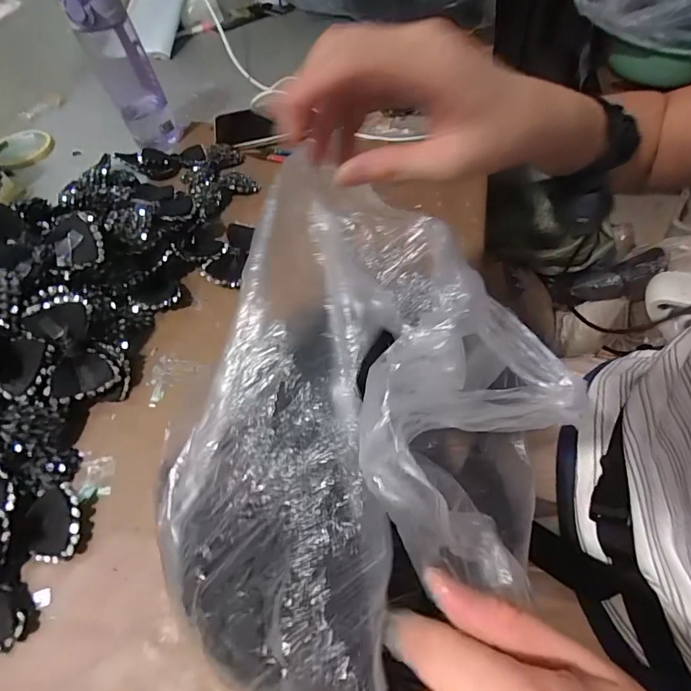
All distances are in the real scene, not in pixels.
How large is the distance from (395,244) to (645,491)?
0.269 meters

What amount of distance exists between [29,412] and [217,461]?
0.256m

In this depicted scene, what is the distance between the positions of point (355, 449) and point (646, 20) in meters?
1.139

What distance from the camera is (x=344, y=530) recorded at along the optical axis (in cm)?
17.5

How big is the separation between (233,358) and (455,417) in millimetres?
119

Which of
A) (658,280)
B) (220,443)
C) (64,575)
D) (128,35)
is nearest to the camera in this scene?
(220,443)

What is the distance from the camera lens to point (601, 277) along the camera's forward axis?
1.065 m

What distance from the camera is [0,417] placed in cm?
37.0

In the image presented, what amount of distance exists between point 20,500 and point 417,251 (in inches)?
14.48

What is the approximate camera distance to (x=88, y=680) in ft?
1.029

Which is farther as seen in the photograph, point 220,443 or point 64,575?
point 64,575

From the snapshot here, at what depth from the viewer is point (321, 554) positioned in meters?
0.173

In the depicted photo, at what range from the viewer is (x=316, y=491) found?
183mm

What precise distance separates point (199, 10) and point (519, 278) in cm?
98.3

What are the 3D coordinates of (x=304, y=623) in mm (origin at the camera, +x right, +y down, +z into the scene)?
(-14, 101, 167)

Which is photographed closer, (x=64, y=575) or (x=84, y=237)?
(x=64, y=575)

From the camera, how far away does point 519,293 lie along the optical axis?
1128mm

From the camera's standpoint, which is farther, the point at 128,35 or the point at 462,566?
the point at 128,35

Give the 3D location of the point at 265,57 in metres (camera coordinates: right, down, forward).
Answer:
(-0.155, -0.567, 0.766)

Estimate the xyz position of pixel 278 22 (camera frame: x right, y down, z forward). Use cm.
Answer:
(-14.2, -69.1, 82.6)

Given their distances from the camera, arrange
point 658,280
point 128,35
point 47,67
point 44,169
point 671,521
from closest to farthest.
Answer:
point 671,521 → point 658,280 → point 128,35 → point 44,169 → point 47,67

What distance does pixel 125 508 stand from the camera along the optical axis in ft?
1.206

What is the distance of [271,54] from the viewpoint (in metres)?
0.776
